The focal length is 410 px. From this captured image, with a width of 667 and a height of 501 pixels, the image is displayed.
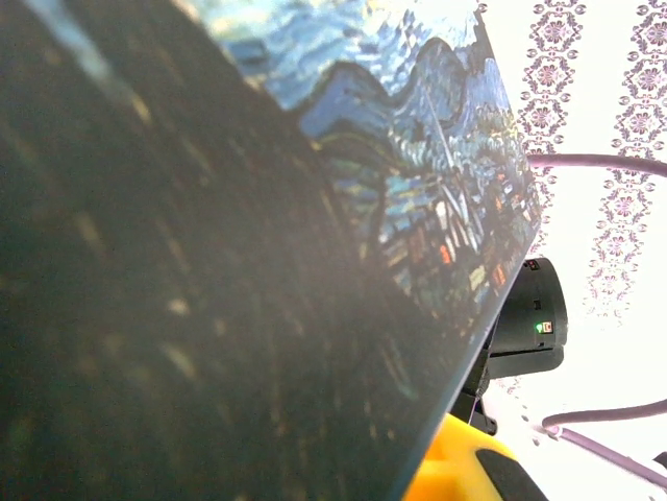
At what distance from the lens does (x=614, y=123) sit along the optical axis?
587 millimetres

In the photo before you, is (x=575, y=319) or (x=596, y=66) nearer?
(x=596, y=66)

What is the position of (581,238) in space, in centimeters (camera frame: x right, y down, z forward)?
(38.6, -2.3, 61.7)

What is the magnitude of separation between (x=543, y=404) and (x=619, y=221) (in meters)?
0.31

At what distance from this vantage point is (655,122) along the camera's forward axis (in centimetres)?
57.8

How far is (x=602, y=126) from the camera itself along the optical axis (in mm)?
590

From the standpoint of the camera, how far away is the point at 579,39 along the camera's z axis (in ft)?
1.90

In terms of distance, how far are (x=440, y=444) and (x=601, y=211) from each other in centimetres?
67.7

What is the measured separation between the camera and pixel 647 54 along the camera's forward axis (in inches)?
22.35

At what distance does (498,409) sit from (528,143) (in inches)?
17.89

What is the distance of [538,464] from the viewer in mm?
283

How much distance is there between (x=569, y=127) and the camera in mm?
598

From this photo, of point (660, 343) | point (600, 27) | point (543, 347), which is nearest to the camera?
point (543, 347)

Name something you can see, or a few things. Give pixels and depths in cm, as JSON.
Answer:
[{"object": "painted box", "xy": [312, 209], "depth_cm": 5.5}]

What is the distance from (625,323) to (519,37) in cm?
46.0

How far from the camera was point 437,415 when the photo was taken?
0.217 ft

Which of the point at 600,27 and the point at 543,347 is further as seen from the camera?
the point at 600,27

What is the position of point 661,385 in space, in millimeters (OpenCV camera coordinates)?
(521, 205, 632)
